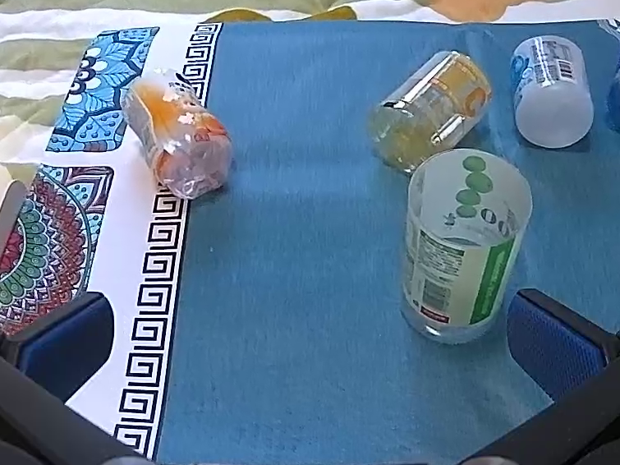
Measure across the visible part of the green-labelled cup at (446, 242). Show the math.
Physical size ~ 6.0 cm
Edge pixels: (404, 230), (516, 262)
Size in pixels = sqrt((516 - 404)**2 + (262 - 230)**2) = 116 px
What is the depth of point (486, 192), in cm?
29.6
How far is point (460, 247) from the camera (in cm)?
28.5
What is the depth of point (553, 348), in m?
0.116
